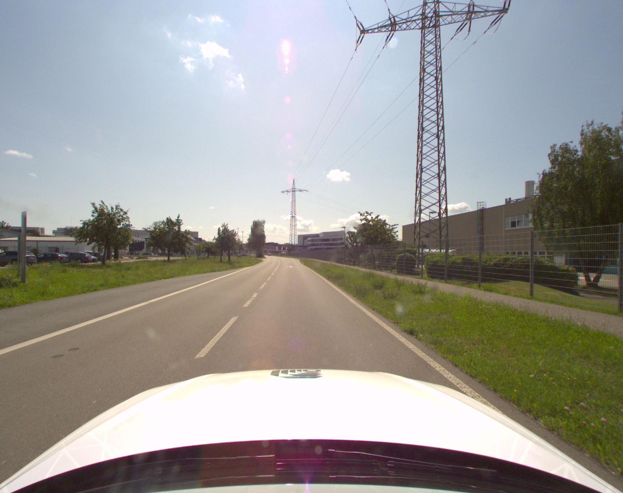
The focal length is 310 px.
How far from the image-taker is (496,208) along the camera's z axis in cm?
5453

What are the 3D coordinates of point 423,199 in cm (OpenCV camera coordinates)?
(1173, -487, 3387)

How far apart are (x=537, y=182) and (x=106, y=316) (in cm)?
2600

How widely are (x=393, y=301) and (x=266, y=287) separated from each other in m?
6.92

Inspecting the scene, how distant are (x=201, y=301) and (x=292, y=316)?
4.21 metres

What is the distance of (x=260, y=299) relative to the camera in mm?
10389

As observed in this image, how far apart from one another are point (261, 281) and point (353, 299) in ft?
26.4

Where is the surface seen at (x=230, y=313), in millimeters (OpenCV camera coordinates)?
(-2123, 1723, 7818)

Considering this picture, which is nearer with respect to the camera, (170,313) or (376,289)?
(170,313)

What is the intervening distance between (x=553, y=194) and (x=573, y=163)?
82.0 inches

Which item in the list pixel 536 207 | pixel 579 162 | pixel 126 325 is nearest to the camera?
pixel 126 325

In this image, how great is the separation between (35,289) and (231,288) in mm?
7665

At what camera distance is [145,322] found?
22.6ft

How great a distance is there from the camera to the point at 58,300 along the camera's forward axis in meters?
10.2

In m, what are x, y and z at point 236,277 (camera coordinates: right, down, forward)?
(-5.15, 2.07, 20.49)

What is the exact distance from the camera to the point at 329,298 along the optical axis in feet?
34.5

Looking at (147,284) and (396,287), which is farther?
(147,284)

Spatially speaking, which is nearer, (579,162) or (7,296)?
(7,296)

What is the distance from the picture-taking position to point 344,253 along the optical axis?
40811mm

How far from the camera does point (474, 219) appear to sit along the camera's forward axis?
59.8m

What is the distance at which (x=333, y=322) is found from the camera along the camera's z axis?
22.4ft

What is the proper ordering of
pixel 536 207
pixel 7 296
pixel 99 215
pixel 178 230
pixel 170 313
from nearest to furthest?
pixel 170 313, pixel 7 296, pixel 536 207, pixel 99 215, pixel 178 230

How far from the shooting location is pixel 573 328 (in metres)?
5.65
